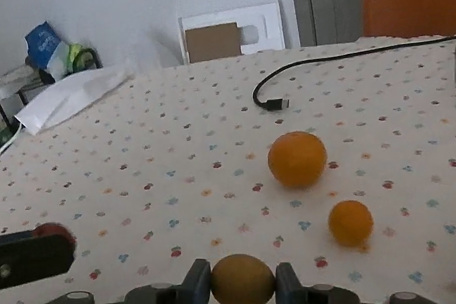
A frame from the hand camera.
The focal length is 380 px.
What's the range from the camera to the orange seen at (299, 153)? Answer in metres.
0.240 m
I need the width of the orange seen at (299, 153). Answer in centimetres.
3.8 cm
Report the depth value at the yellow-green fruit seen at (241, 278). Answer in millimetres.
125 mm
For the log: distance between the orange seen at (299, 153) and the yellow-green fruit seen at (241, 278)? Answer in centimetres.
13.0 cm
